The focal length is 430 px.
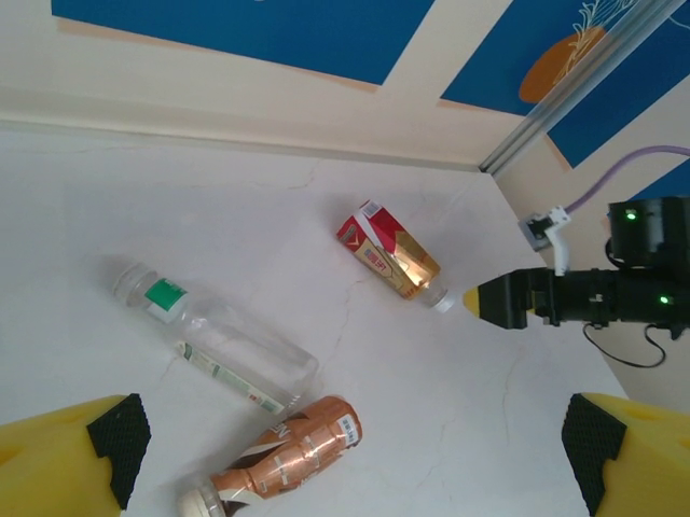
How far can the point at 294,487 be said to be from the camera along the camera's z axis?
36.5cm

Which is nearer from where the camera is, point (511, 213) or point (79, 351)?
point (79, 351)

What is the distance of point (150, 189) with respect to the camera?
0.51 m

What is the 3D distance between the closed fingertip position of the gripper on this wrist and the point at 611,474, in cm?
5.1

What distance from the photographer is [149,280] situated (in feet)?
1.30

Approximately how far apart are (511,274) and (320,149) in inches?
15.69

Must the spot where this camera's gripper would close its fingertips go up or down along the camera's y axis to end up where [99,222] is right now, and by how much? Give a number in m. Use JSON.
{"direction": "up", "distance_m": 0.073}

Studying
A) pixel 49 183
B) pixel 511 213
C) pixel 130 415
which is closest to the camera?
pixel 130 415

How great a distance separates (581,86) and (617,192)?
0.21 meters

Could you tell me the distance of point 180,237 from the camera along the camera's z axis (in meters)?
0.49

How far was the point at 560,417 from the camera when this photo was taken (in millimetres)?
611

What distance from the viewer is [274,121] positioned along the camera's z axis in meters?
0.63

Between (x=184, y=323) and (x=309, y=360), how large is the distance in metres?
0.12

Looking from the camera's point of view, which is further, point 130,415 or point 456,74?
point 456,74

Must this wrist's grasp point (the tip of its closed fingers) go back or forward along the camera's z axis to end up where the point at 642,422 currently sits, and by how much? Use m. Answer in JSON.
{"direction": "back", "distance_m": 0.019}

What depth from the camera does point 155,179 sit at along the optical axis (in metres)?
0.52

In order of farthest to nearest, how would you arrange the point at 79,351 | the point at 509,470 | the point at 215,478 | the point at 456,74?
1. the point at 456,74
2. the point at 509,470
3. the point at 79,351
4. the point at 215,478

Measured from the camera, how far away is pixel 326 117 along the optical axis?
2.176 feet

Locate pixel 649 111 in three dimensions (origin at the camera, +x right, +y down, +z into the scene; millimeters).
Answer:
(517, -249, 713)

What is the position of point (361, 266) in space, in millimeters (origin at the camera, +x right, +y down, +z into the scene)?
(23, 12, 598)

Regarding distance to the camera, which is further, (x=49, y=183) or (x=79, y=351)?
(x=49, y=183)

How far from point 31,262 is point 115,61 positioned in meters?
0.24

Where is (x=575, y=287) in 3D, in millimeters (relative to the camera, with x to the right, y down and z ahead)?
(242, 31, 444)

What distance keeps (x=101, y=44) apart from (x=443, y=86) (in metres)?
0.49

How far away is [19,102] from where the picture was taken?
47.4 centimetres

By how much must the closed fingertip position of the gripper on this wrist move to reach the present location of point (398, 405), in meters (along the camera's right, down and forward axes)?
(0.061, 0.140, 0.408)

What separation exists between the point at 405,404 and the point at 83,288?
1.222 ft
